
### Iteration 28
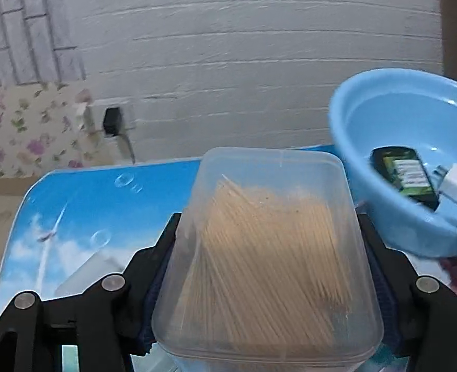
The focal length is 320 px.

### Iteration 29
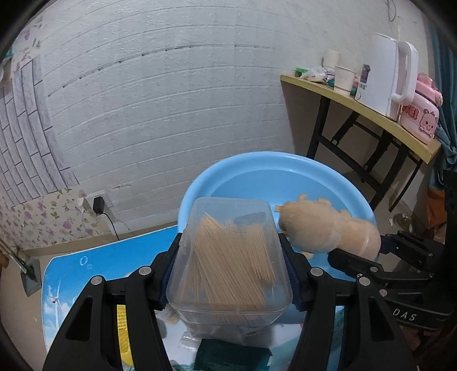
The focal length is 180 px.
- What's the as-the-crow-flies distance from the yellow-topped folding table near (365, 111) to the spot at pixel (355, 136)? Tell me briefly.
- Best guess: 78.2cm.
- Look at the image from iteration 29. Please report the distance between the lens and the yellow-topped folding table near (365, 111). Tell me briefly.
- 29.7cm from the camera.
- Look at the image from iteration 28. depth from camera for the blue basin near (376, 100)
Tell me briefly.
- Depth: 34.0cm.
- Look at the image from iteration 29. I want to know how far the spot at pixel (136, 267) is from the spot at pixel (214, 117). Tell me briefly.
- My estimate is 54.7cm.
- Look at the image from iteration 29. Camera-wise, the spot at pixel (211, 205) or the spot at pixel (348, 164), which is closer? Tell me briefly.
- It's the spot at pixel (211, 205).
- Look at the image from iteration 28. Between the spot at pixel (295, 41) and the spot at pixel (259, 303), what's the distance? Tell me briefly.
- About 72.0cm, straight-line.
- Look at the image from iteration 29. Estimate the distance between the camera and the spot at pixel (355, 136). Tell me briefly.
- Looks like 88.7cm.
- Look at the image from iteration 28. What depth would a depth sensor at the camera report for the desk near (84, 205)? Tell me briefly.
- Looks like 33.8cm.
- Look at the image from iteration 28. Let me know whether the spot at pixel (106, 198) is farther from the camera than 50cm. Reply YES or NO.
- NO
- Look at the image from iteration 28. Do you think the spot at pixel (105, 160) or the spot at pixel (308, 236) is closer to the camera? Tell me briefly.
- It looks like the spot at pixel (308, 236) is nearer.
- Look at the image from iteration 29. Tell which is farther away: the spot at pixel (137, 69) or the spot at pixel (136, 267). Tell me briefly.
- The farther one is the spot at pixel (137, 69).
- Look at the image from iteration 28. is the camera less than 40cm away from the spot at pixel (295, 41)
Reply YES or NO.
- NO
